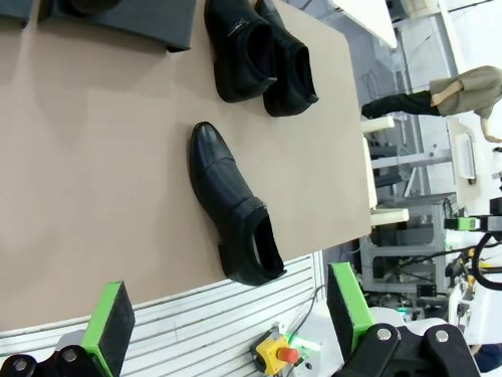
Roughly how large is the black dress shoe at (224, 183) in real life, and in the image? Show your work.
Actual size ≈ 26.6 cm
Edges: (201, 122), (261, 283)
Size in pixels = √((261 − 201)² + (283 − 122)²) = 172 px
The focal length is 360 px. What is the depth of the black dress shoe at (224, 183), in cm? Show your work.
Distance = focal length × actual size / size in pixels = 360 × 26.6 / 172 = 55.7 cm
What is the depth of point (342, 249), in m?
2.58
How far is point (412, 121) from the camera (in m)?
4.12
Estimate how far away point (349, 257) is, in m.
2.64
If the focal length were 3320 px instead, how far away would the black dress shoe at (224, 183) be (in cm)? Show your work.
Distance = focal length × actual size / size in pixels = 3320 × 26.6 / 172 = 513.4 cm
